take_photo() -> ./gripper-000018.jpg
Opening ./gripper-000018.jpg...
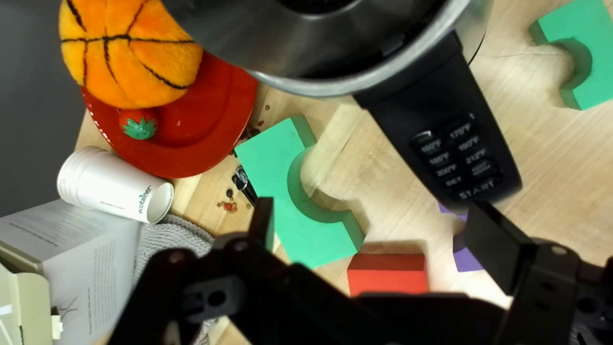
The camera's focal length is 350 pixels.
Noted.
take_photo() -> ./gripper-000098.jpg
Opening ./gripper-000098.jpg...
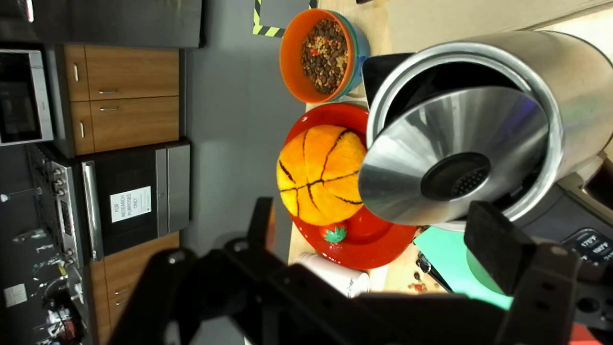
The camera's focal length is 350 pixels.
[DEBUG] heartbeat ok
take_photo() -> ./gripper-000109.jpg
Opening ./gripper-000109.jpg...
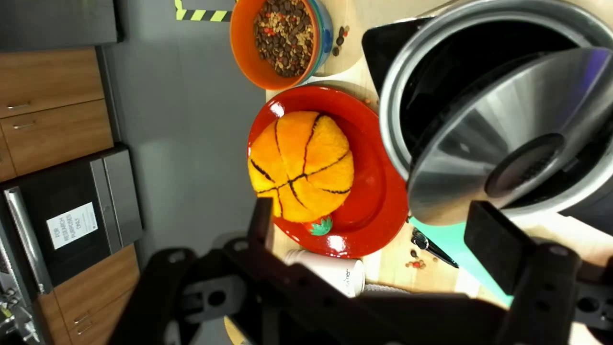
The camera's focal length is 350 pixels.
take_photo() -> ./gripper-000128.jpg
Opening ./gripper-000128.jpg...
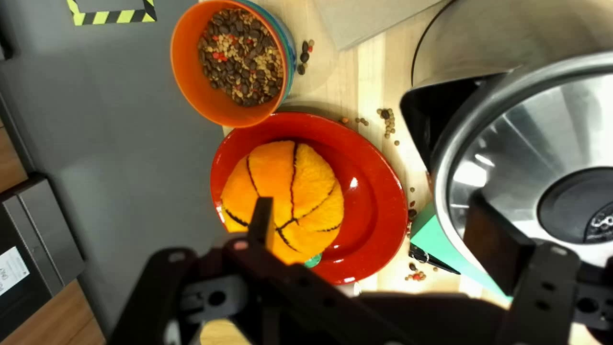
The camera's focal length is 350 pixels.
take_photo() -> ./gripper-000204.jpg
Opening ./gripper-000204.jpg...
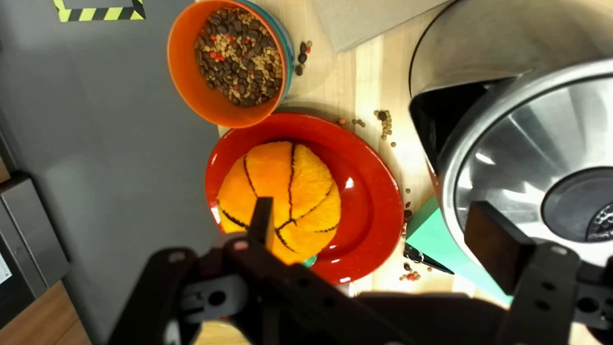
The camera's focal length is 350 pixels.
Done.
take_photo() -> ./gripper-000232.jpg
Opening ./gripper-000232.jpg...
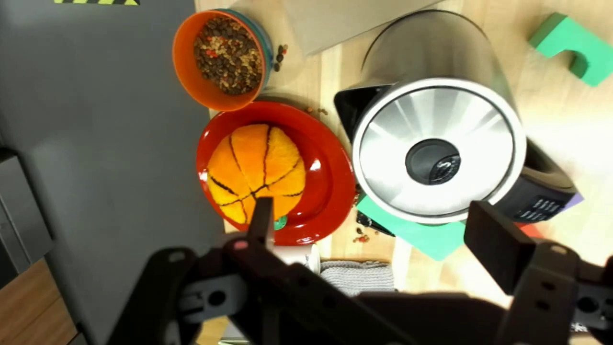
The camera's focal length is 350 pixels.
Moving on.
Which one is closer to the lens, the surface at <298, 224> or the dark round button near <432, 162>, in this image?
The dark round button near <432, 162>.
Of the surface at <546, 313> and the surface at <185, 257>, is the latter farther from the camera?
Yes.
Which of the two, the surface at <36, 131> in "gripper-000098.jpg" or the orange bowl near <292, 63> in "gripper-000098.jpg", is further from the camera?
The surface at <36, 131> in "gripper-000098.jpg".
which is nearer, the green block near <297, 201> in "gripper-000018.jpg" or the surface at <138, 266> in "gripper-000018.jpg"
The green block near <297, 201> in "gripper-000018.jpg".
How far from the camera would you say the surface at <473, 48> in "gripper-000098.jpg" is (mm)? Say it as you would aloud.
One hundred ninety-seven millimetres.
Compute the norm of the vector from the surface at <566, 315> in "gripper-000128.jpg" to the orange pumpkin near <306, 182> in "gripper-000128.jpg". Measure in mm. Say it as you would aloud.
Two hundred eighty-five millimetres.
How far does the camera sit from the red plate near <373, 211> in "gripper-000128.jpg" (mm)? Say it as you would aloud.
Four hundred thirty-three millimetres.
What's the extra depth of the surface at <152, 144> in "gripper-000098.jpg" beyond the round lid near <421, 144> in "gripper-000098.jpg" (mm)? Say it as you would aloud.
Two thousand three hundred seventy-two millimetres.
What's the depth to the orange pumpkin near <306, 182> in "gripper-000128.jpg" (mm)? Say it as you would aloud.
Three hundred fifty-nine millimetres.
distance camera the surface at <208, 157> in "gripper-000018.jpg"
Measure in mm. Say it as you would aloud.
Four hundred seven millimetres.
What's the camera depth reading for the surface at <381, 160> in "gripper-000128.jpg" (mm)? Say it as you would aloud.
Three hundred eighty-seven millimetres.
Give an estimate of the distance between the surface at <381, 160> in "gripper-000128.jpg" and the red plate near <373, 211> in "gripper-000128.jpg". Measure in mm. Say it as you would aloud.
Seventy-seven millimetres.
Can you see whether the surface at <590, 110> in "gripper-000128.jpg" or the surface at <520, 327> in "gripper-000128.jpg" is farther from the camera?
The surface at <590, 110> in "gripper-000128.jpg".
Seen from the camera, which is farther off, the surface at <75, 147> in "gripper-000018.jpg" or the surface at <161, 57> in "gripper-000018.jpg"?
The surface at <75, 147> in "gripper-000018.jpg".
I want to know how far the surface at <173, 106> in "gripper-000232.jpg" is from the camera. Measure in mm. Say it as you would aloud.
One thousand seven hundred fifty-nine millimetres.
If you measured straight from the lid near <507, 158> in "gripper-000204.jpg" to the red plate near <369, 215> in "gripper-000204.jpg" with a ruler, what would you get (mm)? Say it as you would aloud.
Two hundred ninety-one millimetres.
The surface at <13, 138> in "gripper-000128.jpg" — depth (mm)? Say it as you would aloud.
Two thousand one hundred five millimetres.
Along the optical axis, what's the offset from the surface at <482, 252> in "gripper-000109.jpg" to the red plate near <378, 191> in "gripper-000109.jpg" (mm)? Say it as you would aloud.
Three hundred twenty-nine millimetres.
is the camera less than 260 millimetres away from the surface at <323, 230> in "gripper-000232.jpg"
No.
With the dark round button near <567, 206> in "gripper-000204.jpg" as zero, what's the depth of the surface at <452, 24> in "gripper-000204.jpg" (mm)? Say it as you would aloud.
One hundred thirty millimetres.
